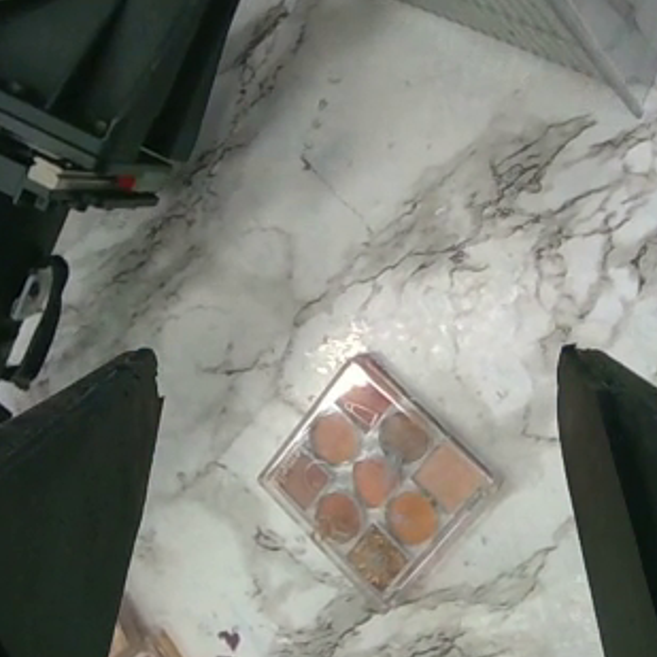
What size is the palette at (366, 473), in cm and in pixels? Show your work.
Real size ≈ 7.0 cm
Endpoints: (306, 417), (442, 545)
Size in the image = √((442 - 306)² + (545 - 417)²) = 187 px
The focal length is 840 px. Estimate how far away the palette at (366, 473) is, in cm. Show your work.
Depth = focal length · real size / size in the image = 840 · 7.0 / 187 = 31.4 cm
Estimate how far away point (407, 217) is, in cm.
31.1
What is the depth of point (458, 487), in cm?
29.9
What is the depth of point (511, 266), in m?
0.295
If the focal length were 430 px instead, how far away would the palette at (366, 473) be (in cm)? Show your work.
Depth = focal length · real size / size in the image = 430 · 7.0 / 187 = 16.1 cm
